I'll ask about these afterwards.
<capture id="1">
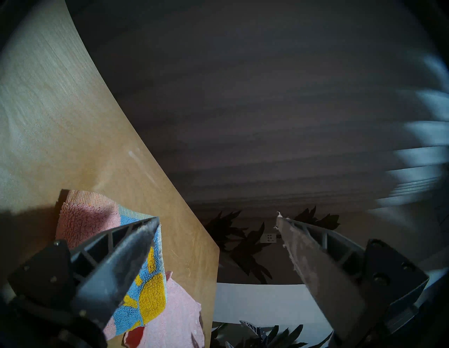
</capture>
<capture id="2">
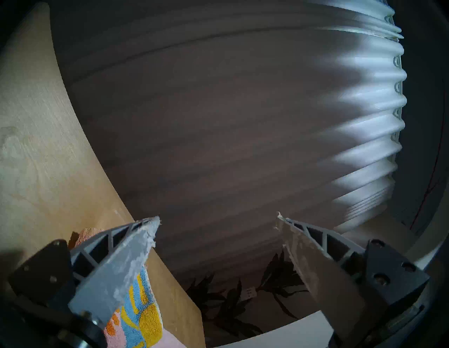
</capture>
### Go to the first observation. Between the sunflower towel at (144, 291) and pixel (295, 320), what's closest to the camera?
the sunflower towel at (144, 291)

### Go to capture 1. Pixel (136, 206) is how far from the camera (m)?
around 0.31 m

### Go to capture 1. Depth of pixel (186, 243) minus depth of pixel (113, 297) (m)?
around 0.44 m

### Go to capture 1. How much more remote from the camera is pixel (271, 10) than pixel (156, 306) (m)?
around 0.28 m

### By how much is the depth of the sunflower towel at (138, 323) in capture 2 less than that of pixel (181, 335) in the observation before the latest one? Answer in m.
0.15 m

